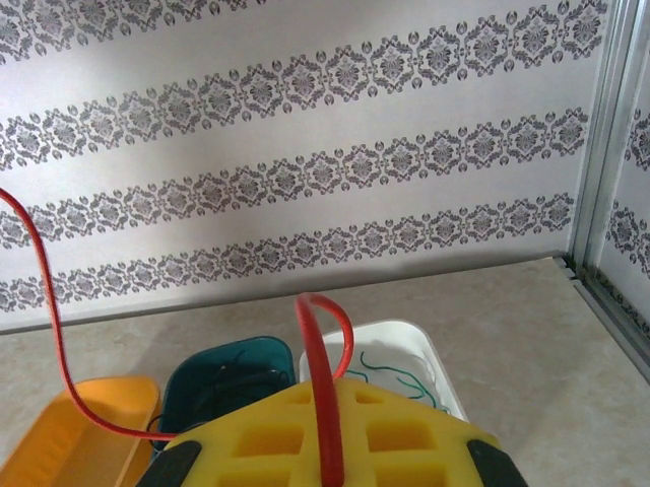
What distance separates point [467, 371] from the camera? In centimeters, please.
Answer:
51.2 centimeters
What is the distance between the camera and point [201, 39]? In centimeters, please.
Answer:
50.9 centimeters
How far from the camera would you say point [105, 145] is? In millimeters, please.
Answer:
589 millimeters
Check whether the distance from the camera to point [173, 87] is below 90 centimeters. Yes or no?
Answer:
yes
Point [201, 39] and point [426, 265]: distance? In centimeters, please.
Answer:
48.7 centimeters
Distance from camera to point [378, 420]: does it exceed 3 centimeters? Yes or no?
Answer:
yes
